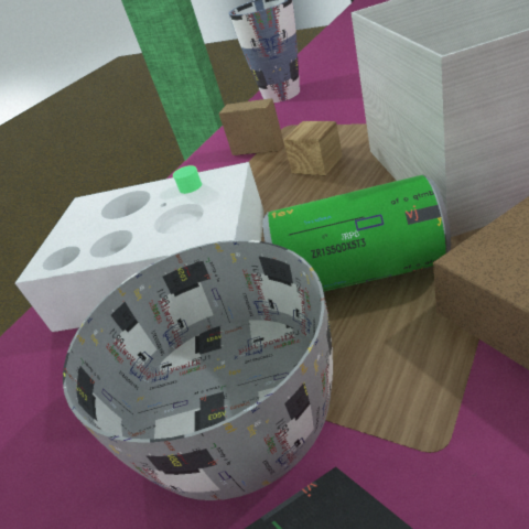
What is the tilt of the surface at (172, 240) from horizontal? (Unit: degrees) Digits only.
0
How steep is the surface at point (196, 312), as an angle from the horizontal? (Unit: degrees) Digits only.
79
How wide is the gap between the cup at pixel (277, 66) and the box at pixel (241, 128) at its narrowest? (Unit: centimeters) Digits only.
12.6
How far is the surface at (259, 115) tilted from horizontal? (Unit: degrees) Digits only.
90
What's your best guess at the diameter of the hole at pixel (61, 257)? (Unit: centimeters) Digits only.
3.1
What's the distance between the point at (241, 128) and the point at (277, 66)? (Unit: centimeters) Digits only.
15.8
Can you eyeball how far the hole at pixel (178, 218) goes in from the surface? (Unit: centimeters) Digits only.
0.7
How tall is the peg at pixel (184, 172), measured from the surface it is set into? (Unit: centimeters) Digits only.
1.5
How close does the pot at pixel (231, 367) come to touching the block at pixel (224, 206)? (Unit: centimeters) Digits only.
2.2
